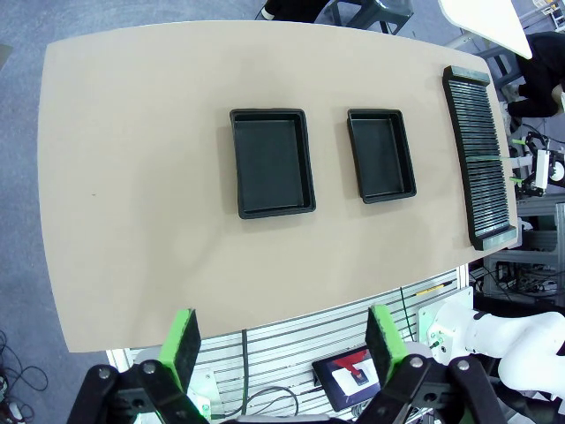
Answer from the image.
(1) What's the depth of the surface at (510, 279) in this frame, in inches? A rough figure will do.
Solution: 68 inches
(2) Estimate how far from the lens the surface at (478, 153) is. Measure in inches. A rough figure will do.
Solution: 28 inches
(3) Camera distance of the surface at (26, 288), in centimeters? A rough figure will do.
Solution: 110 centimeters
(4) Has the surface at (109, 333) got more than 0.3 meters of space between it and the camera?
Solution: Yes
